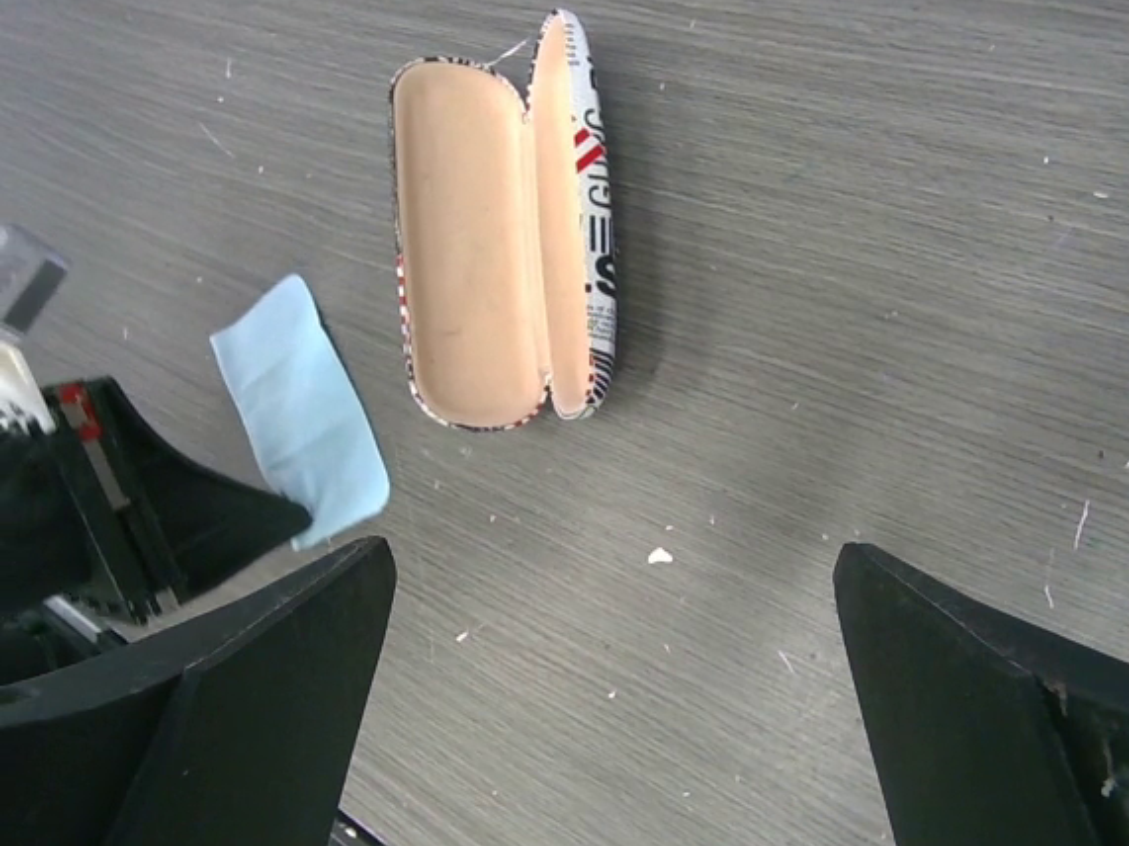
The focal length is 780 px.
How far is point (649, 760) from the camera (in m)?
0.32
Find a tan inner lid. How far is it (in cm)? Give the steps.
Pixel: (489, 190)
Opposite edges: (477, 71), (508, 423)
Apparent size = sqrt((508 - 477)^2 + (423 - 71)^2) = 353 px
True size: about 15.2 cm
Distance = focal length * true size / apparent size = 780 * 15.2 / 353 = 33.6 cm
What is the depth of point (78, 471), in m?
0.29
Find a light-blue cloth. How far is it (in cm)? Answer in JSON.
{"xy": [297, 400], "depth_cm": 40.5}
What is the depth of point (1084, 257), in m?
0.26
